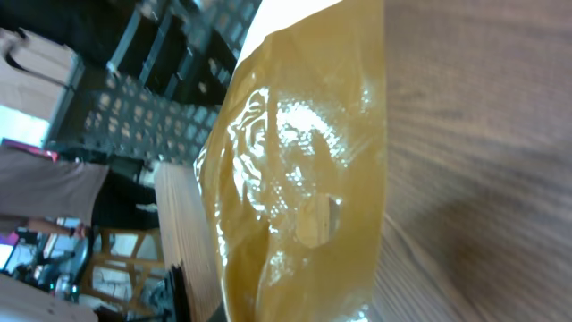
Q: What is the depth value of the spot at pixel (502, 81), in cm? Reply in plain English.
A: Along the camera's viewing axis, the spot at pixel (502, 81) is 25.2cm out.
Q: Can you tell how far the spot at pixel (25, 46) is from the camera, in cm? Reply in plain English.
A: From the viewpoint of this photo, the spot at pixel (25, 46) is 66.1cm away.
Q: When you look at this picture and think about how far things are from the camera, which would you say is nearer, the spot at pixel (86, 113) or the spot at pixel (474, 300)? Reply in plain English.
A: From the camera's viewpoint, the closer of the spot at pixel (86, 113) and the spot at pixel (474, 300) is the spot at pixel (474, 300).
